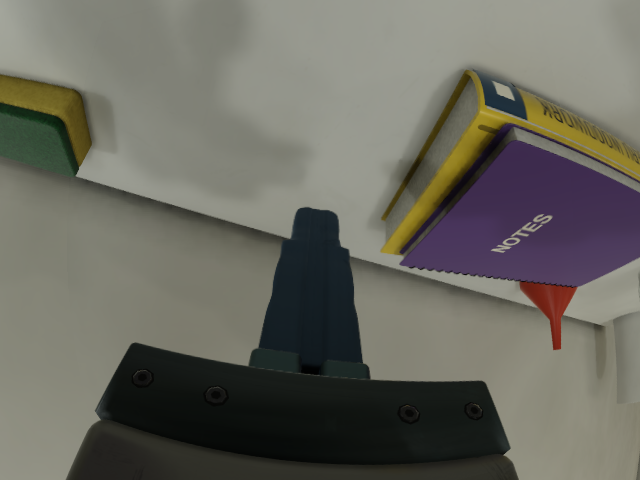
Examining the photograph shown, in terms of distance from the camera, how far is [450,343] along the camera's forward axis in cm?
39.3

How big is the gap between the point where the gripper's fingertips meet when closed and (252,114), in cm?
7.4

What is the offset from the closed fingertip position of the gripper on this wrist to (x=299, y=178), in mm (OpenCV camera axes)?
(-12, -36, 61)

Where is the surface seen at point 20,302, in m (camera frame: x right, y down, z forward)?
(-0.270, 0.056, 0.198)

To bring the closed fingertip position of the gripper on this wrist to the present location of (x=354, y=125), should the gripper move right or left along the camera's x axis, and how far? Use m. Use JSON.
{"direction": "right", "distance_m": 0.022}

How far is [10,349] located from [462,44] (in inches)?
15.37

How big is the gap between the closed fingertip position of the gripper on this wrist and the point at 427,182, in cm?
7.0

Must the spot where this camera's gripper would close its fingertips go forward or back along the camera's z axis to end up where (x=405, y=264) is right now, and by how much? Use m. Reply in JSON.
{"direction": "forward", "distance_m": 0.073}

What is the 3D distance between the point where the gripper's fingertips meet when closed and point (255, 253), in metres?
0.166

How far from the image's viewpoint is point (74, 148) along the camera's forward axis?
171mm

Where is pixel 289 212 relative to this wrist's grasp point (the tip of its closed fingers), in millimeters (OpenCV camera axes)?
(-24, -15, 109)

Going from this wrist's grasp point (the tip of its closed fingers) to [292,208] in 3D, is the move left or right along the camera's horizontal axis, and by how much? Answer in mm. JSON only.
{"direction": "left", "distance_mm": 21}

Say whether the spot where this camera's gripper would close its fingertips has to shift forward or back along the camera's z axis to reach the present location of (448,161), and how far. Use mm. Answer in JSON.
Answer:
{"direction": "back", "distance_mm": 22}

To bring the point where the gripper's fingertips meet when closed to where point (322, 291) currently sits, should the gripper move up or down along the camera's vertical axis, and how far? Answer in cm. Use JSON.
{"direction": "down", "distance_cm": 2.5}

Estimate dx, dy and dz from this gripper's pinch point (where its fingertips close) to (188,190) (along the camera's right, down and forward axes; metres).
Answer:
(-0.110, -0.034, 0.089)

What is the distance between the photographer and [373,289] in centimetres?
36.8

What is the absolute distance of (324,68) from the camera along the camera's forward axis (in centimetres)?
14.1

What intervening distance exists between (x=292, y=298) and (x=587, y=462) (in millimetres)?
974

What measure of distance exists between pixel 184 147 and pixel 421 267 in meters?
0.198

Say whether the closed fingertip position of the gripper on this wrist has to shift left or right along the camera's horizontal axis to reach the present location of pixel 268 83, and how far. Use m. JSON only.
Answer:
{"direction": "left", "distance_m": 0.024}
